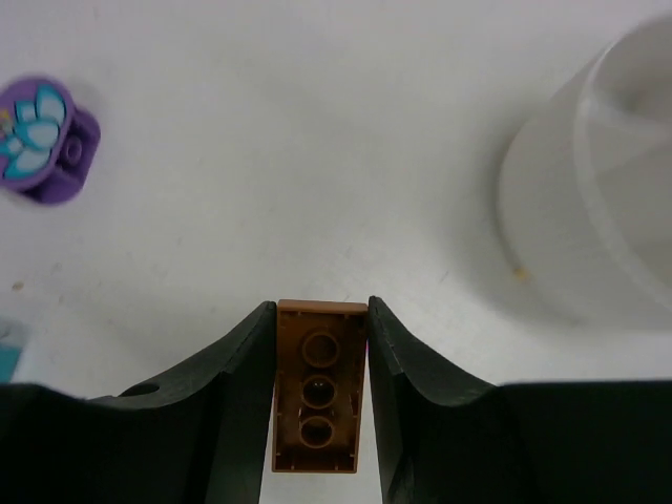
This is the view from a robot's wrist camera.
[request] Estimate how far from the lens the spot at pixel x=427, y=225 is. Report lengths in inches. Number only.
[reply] 10.1
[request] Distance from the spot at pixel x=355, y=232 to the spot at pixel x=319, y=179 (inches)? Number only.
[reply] 1.6
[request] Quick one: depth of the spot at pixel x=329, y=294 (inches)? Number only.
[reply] 9.5
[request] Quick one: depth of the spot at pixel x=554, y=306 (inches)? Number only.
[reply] 10.0
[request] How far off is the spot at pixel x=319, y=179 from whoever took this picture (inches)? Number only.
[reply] 10.0
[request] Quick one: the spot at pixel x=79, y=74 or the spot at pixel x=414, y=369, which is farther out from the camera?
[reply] spot at pixel x=79, y=74
